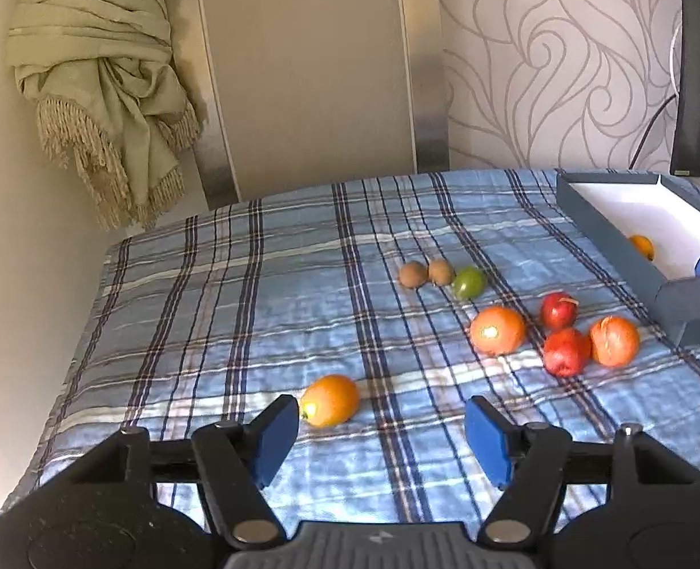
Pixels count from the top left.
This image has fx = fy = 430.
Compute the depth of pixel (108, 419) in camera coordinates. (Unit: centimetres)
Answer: 28.7
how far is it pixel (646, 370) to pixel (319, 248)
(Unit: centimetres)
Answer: 34.3
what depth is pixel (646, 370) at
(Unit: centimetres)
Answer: 24.7
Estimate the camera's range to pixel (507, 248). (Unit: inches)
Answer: 16.5
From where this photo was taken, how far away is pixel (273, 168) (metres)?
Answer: 0.641
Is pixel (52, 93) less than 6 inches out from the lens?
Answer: No.
